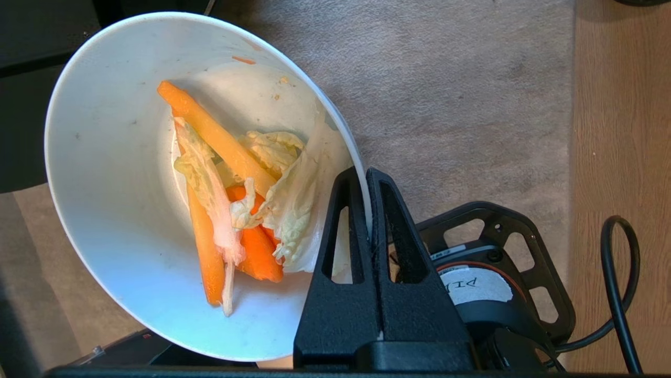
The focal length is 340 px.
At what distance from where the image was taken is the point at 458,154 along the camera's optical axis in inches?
29.62

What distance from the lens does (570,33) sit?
65.7cm

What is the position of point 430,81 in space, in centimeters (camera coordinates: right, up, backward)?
(19.9, 23.4, -72.1)

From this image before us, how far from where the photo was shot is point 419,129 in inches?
29.50

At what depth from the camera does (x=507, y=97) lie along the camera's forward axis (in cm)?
70.8

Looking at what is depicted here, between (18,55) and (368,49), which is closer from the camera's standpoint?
(18,55)

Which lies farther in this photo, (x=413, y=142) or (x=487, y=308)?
(x=413, y=142)

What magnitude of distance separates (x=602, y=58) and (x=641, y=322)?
2.066 feet

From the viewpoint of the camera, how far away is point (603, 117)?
0.69 m

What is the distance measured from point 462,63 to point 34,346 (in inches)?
62.39

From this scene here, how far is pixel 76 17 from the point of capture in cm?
35.2

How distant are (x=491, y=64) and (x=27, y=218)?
1.33m

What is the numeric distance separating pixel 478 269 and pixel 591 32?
67.4 cm

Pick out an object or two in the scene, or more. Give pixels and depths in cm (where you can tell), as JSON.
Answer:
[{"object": "black cable", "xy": [618, 283]}, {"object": "scraps", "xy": [236, 210]}, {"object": "dish", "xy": [121, 210]}, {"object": "beige carpet", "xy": [451, 94], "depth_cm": 72.2}]

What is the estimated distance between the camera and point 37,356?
3.784 ft

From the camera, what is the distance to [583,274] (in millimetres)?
794

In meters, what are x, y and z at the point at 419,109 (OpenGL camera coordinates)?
(0.179, 0.178, -0.738)

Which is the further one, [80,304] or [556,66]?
[80,304]
